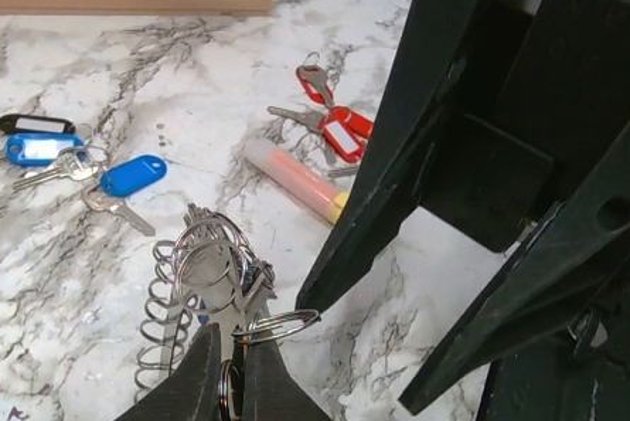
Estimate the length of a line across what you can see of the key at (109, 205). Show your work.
Actual size ~ 5.0 cm
Opposite edges: (83, 192), (154, 228)
Size in pixels = sqrt((154 - 83)**2 + (228 - 192)**2) = 80 px
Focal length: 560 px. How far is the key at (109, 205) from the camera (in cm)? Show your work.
Distance from the camera = focal length * actual size / size in pixels = 560 * 5.0 / 80 = 35.0 cm
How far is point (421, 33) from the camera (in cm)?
17.0
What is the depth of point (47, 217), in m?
0.33
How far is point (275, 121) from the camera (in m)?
0.43
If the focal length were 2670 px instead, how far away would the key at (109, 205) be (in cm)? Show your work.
Distance from the camera = focal length * actual size / size in pixels = 2670 * 5.0 / 80 = 166.9 cm
